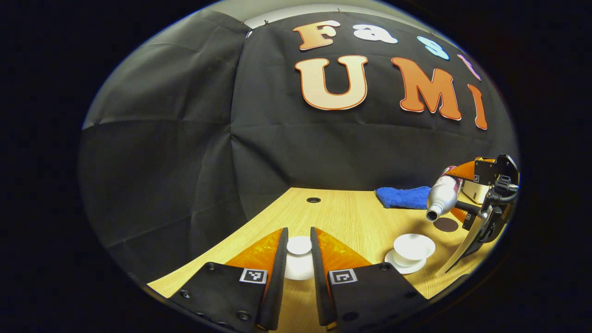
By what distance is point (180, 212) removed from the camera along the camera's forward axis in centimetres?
35.8

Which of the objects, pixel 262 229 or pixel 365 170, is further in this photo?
pixel 365 170

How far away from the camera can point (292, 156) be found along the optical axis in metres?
0.678

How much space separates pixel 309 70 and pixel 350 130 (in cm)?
37.6

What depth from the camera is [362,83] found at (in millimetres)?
468

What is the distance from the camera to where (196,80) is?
361 mm

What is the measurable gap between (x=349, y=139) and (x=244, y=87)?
579 millimetres

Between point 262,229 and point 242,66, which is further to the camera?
point 242,66

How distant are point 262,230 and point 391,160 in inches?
22.84

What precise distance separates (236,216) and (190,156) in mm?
416

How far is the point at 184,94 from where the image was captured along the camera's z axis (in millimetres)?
335

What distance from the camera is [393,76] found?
394 mm

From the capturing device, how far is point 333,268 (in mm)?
74

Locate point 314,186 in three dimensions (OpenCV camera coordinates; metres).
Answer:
(0.091, 0.086, 0.709)

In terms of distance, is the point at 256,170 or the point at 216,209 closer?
the point at 216,209

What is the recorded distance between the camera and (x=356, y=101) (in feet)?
1.688

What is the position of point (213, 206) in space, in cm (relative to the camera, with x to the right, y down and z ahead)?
(-33.3, 16.3, 51.5)
